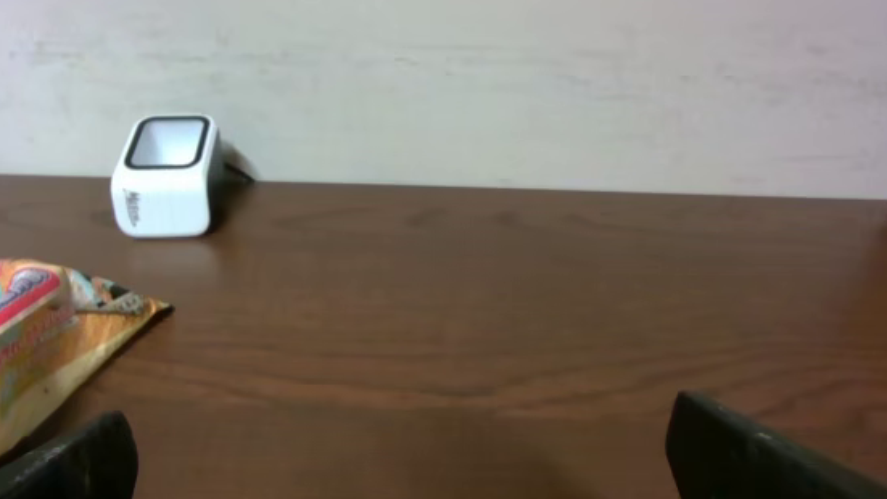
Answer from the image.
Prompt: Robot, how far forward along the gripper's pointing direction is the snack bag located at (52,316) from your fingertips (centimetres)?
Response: 19.1

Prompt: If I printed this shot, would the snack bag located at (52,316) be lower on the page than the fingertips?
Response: no

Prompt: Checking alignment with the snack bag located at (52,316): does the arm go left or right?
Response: left

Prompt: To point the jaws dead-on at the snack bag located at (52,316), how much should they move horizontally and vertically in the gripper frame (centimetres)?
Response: 20.0 to the left / 8.6 down

